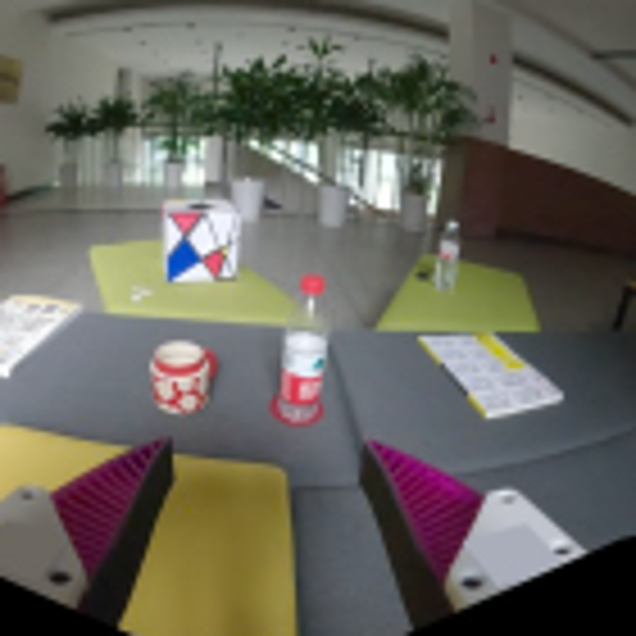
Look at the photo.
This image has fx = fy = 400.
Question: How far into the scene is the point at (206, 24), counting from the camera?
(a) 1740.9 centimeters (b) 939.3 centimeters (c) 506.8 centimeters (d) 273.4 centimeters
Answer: (c)

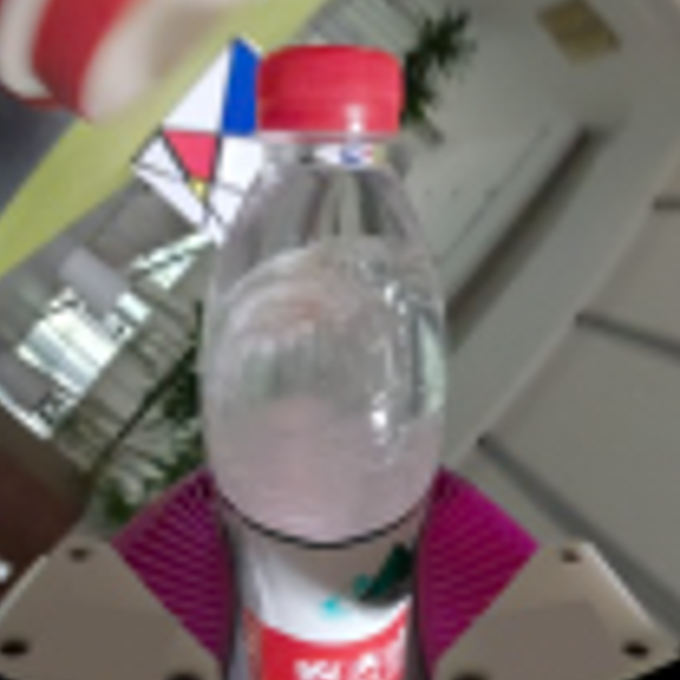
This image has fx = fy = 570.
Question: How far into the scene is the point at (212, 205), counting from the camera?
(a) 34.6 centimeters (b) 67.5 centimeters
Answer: (b)

